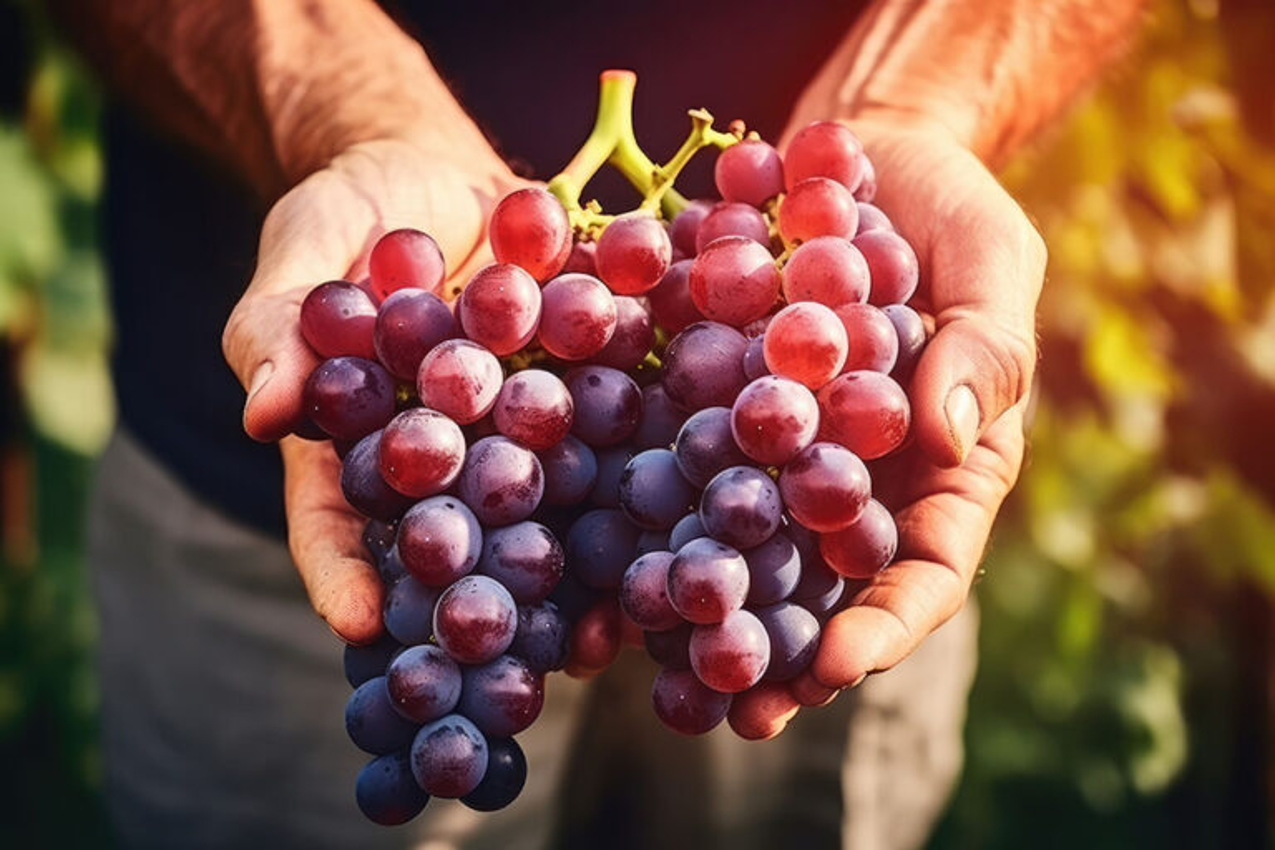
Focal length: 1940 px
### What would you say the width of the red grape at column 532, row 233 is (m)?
0.021 m

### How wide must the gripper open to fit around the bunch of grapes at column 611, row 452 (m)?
0.156 m

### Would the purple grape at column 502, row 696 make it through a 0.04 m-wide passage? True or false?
True

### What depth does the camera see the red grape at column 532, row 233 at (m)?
0.518 m

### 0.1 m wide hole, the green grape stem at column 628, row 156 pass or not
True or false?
True

